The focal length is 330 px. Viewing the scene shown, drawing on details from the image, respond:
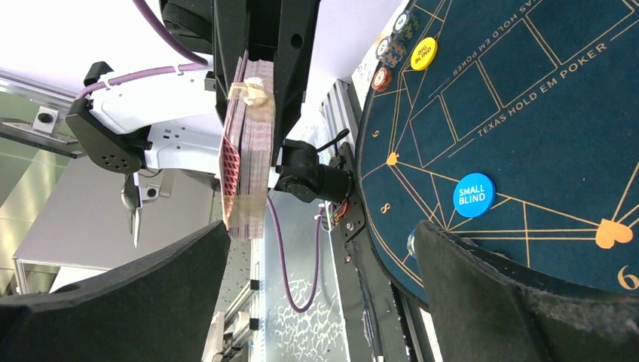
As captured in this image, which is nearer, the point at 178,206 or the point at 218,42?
the point at 218,42

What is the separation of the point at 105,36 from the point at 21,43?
16.8 centimetres

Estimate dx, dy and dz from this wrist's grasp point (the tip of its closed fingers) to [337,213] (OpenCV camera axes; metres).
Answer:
(0.028, 0.035, 0.463)

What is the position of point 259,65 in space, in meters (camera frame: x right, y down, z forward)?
(-0.036, -0.069, 0.188)

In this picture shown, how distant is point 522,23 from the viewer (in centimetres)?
36.0

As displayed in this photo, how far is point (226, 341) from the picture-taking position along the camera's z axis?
100.5 centimetres

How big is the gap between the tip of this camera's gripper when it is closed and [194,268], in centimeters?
5.9

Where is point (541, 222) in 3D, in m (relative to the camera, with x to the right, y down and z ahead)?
(0.198, 0.035, 0.292)

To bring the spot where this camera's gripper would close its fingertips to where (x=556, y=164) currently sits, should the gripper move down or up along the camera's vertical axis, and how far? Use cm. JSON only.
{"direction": "up", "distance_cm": 3.6}

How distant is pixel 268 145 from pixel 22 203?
4506 millimetres

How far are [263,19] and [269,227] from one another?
0.757m

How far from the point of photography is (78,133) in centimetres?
39.3

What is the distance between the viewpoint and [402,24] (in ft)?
1.773

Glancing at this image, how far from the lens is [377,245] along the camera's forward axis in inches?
18.58

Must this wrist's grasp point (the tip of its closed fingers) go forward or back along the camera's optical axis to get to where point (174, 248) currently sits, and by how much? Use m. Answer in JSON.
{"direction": "back", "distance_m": 0.045}

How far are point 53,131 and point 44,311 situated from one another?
2.837 feet

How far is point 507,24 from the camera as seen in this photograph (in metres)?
0.377

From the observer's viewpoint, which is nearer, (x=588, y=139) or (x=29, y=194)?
(x=588, y=139)

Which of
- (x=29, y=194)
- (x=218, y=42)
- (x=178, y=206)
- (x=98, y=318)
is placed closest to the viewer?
(x=98, y=318)

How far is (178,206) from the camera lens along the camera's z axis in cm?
206.4

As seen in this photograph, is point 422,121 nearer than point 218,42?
No

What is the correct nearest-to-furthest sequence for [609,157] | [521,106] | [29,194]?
[609,157] < [521,106] < [29,194]

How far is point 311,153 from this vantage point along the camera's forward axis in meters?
0.544

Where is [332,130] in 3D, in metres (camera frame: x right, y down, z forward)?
(0.023, -0.123, 0.736)

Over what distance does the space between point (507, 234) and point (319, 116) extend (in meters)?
0.578

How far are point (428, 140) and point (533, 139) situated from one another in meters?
0.144

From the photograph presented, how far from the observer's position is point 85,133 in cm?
39.4
